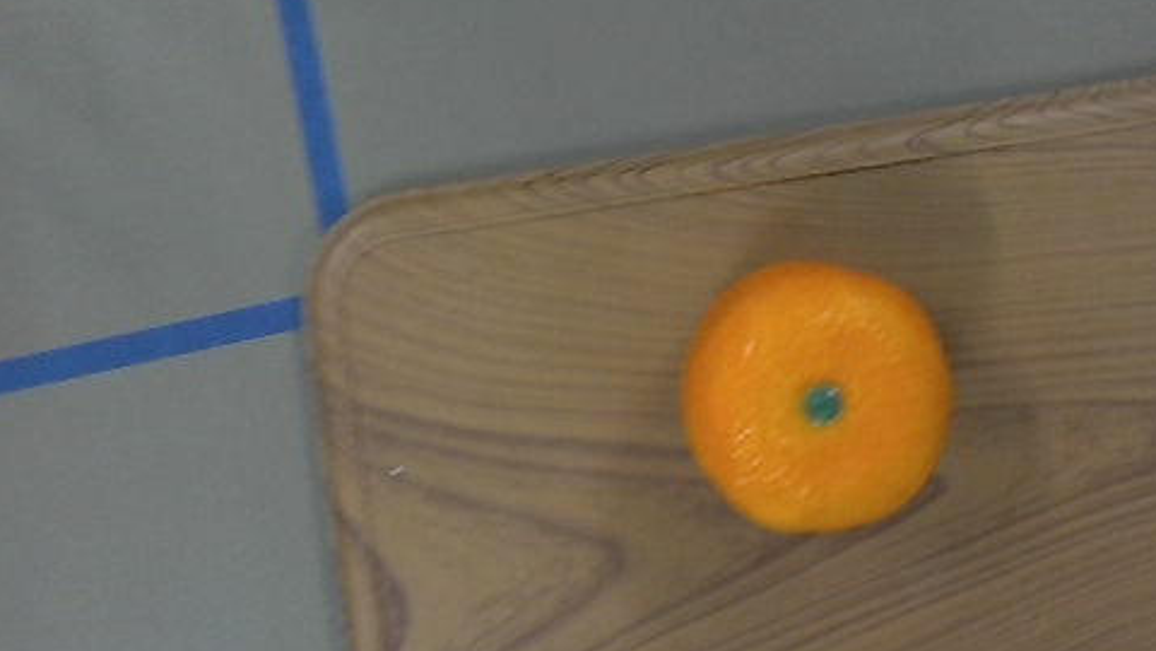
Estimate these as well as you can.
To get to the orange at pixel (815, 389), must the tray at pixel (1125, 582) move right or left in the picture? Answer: Left
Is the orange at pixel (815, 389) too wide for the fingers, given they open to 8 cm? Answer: No
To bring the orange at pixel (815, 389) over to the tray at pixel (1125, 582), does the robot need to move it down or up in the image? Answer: Down
